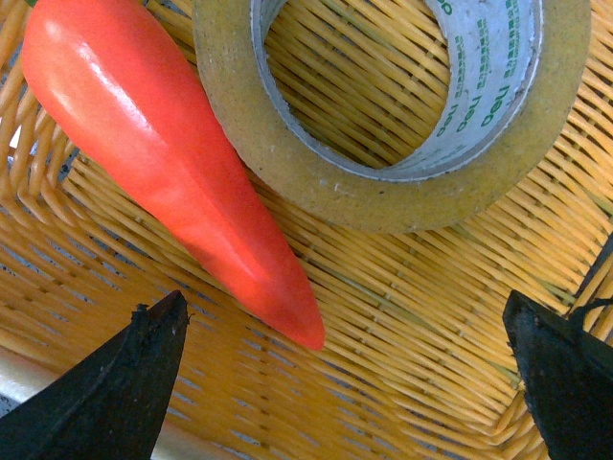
Query: Given pixel (574, 246) and pixel (333, 425), return the one farther from the camera.
Result: Pixel (574, 246).
Query: between pixel (239, 179) and pixel (358, 254) which is further from camera
Result: Pixel (358, 254).
Query: Guess how far pixel (220, 241) is from the lens.
Result: 12.0 centimeters.
Query: Give the depth of pixel (464, 51) relative to the camera.
Result: 13.8 centimeters.
Query: I'd like the distance from the camera to pixel (119, 249).
Result: 14.5 centimeters.
